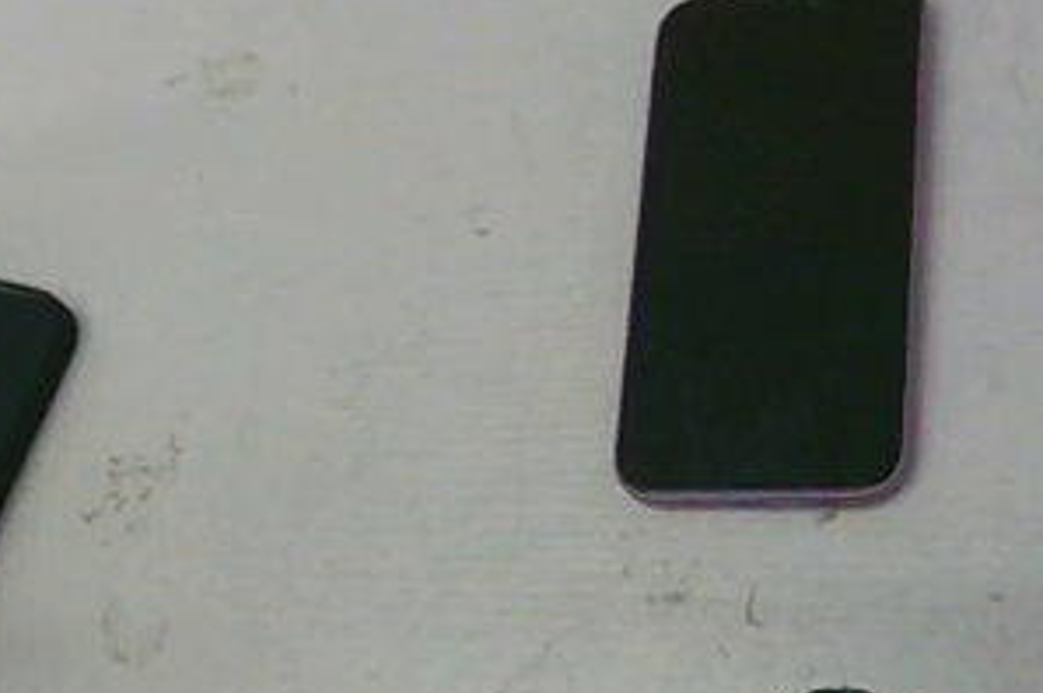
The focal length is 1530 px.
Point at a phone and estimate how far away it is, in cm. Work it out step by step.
Position in the image: (778, 176)
Endpoints: (638, 231), (911, 240)
Span in the image = √((911 - 638)² + (240 - 231)²) = 273 px
True span ≈ 6.9 cm
Depth = focal length × true span / span in the image = 1530 × 6.9 / 273 = 38.7 cm
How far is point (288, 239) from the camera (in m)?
0.463
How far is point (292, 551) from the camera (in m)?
0.424
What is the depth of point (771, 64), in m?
0.402
